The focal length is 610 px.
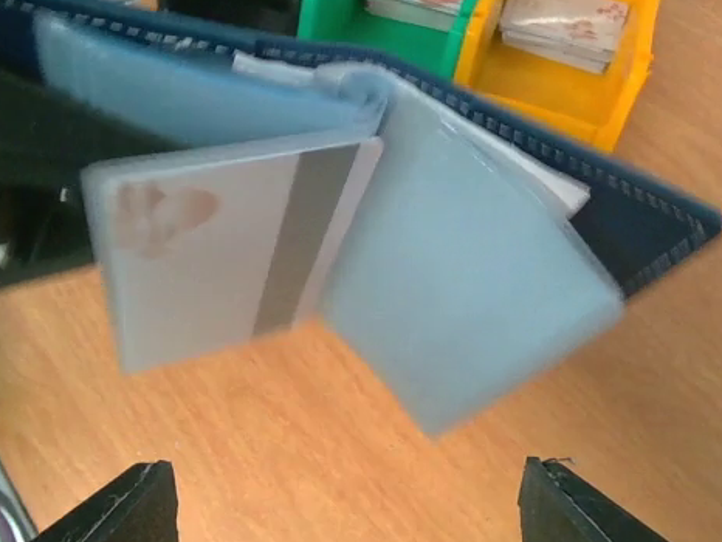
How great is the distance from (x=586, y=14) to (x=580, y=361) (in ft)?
0.923

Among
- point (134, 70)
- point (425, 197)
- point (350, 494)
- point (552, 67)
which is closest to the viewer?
point (134, 70)

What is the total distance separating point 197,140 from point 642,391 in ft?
1.167

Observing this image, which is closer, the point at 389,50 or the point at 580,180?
the point at 580,180

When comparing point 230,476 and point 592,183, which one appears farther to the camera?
point 230,476

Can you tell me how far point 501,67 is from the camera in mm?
500

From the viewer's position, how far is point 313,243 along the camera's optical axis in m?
0.144

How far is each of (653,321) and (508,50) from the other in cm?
24.9

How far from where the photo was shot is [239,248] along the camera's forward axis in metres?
0.132

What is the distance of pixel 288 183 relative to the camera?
122mm

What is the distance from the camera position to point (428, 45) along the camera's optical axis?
51.3 centimetres

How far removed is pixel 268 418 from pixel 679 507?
0.828ft

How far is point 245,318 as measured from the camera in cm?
15.7

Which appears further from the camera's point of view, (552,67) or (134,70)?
(552,67)

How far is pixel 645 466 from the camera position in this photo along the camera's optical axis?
36.9 cm

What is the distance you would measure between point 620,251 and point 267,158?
7.7cm

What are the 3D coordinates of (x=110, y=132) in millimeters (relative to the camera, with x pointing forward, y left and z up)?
(117, 49, 27)

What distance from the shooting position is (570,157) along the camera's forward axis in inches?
4.82

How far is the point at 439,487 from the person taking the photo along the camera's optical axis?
368 millimetres

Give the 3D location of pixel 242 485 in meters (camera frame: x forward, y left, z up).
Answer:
(0.371, 0.073, -0.132)

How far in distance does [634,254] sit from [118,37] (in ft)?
0.362

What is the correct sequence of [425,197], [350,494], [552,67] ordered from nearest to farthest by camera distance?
[425,197] → [350,494] → [552,67]

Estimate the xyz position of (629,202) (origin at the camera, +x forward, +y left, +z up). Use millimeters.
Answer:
(124, -54, 14)
